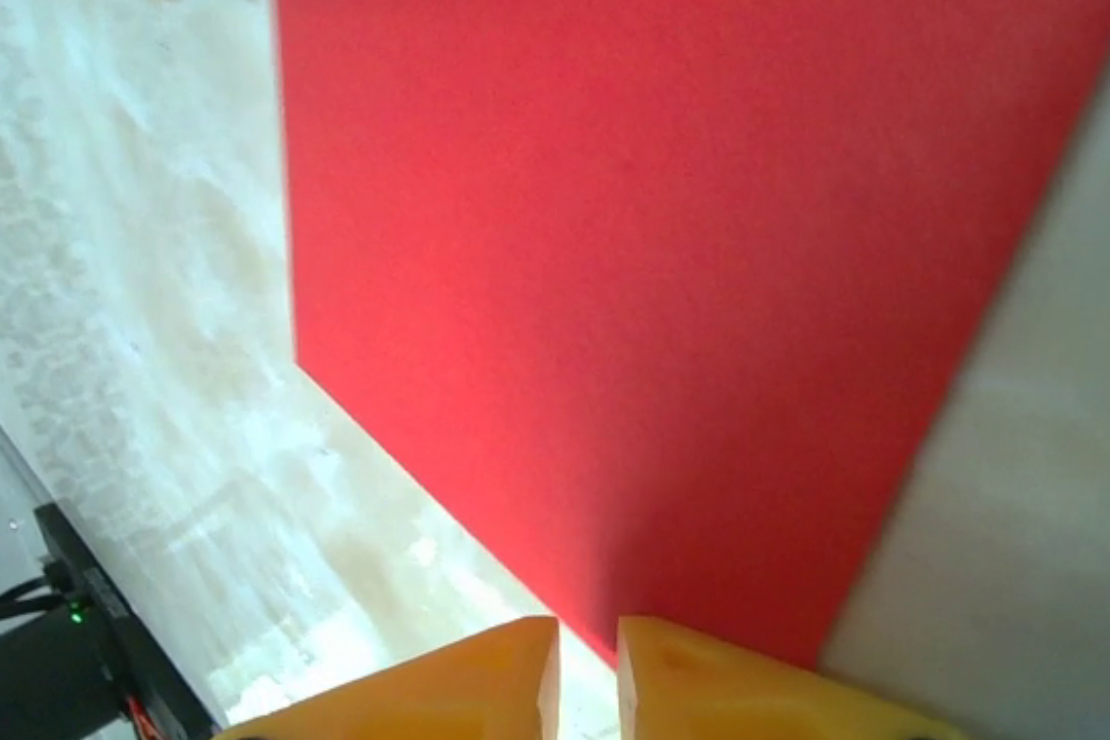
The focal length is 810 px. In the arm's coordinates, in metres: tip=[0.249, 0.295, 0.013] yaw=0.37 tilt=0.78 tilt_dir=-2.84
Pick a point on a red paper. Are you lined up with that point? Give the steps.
Red paper: at (679, 138)
Where the gripper would land if lowered straight down: (613, 637)
Offset right in the image ≈ 0.008 m
Offset up in the image ≈ 0.058 m
Image right, in the arm's axes = (cos(yaw), sin(yaw)) = (cos(0.37), sin(0.37)) = (0.932, 0.362)
Image up, in the arm's axes = (-sin(yaw), cos(yaw)) = (-0.362, 0.932)
Move = offset right × image right + offset up × image up = 0.008 × (0.932, 0.362) + 0.058 × (-0.362, 0.932) = (-0.014, 0.057) m
Target = tip + move = (0.249, 0.295) + (-0.014, 0.057) = (0.235, 0.352) m
Distance to move = √((-0.014)² + 0.057²) = 0.059 m
Lined up (within 0.02 m)? 0.059 ≥ 0.02, so no
